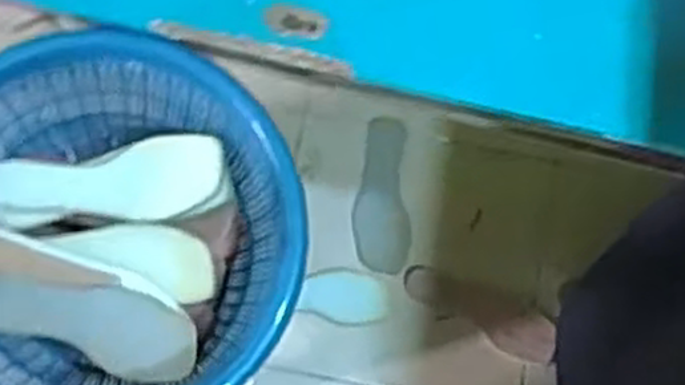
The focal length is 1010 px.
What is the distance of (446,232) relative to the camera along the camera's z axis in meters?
1.750

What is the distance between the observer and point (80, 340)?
1.028 metres

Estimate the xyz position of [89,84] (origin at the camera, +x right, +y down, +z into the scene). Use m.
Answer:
(-0.263, -0.113, 1.040)

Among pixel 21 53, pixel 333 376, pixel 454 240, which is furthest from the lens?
pixel 454 240

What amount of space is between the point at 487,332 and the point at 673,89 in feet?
2.129

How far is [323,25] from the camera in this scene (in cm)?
100.6

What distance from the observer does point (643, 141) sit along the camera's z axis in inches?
38.94

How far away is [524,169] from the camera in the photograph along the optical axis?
1655mm

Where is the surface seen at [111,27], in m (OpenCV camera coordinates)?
(-0.227, -0.162, 0.986)

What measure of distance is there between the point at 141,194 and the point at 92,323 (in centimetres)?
14.5

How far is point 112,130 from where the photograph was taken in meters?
1.121

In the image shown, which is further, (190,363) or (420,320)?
(420,320)

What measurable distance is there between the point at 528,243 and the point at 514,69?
77.0 centimetres

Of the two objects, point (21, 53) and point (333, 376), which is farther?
point (333, 376)

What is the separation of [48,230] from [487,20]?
0.499 m

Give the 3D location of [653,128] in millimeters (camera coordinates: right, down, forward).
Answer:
(293, -60, 989)

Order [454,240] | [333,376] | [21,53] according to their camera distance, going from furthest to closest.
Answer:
[454,240] → [333,376] → [21,53]

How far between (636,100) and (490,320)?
2.077 ft

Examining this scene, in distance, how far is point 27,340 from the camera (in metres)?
1.047

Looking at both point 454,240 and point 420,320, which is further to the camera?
point 454,240

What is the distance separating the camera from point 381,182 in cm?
165.5

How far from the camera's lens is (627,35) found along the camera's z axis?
1.022 metres

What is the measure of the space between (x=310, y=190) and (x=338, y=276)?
6.81 inches
